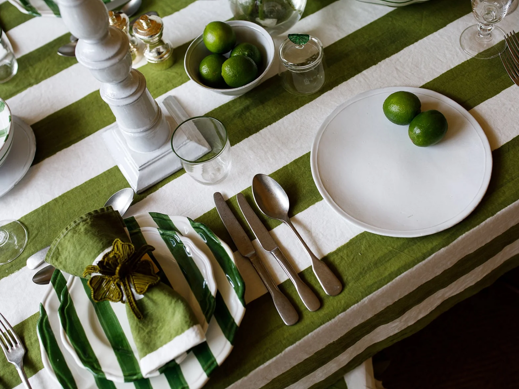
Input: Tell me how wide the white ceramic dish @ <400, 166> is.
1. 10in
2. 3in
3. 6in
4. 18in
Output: 1.
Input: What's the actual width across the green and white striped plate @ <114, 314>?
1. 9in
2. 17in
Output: 1.
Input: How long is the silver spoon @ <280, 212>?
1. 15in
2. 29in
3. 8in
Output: 3.
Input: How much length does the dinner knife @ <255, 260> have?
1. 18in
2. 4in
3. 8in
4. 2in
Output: 3.
